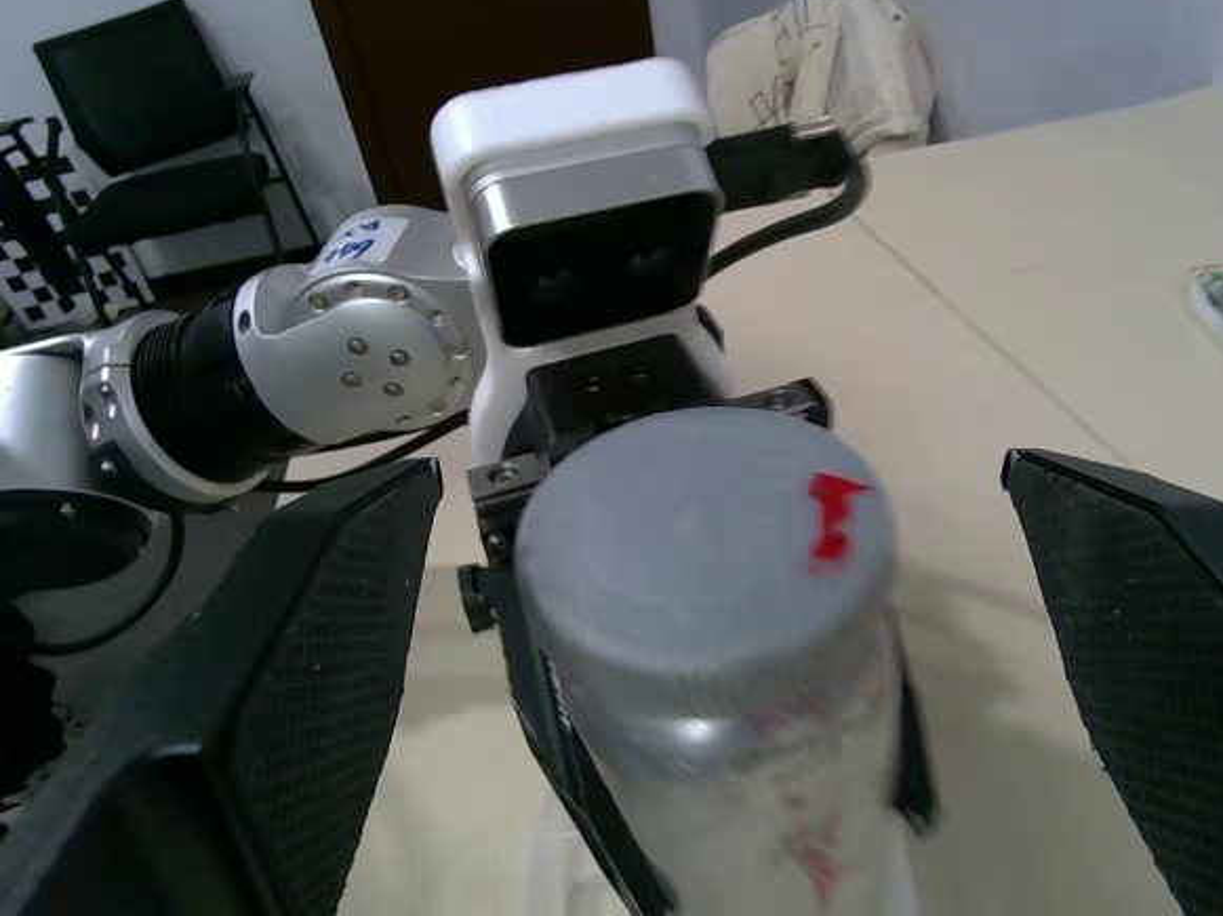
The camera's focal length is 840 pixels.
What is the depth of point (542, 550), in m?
0.097
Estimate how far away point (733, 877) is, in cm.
10.2
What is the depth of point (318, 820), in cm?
6.7
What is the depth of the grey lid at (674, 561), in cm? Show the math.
True size ≈ 4.3 cm
Edges: (516, 561), (891, 561)
Size in the image = 891 − 516 = 375 px
Distance from the camera = focal length × true size ÷ size in the image = 840 × 4.3 ÷ 375 = 9.6 cm
